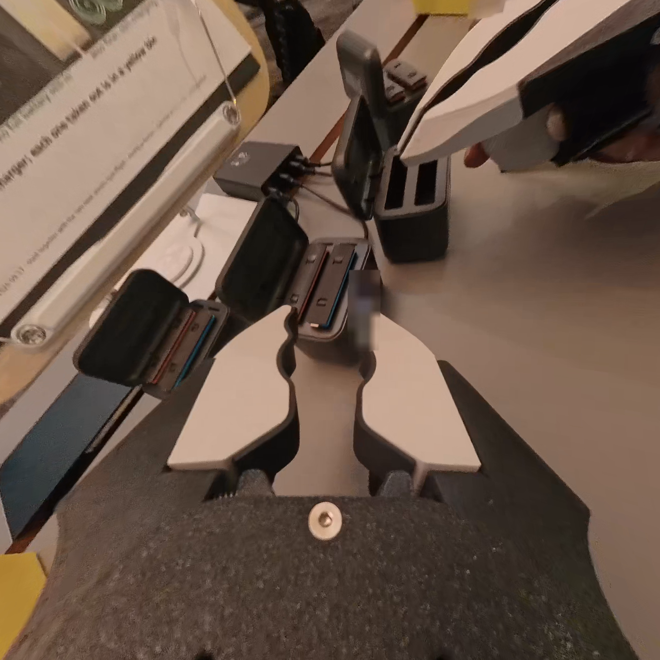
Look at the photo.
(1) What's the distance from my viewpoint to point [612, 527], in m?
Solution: 0.120 m.
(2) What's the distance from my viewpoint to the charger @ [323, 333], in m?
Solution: 0.158 m.
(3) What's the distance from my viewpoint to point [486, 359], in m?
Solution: 0.168 m.
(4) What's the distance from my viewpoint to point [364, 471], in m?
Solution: 0.164 m.
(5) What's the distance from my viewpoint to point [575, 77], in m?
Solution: 0.099 m.
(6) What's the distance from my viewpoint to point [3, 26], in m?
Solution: 0.148 m.
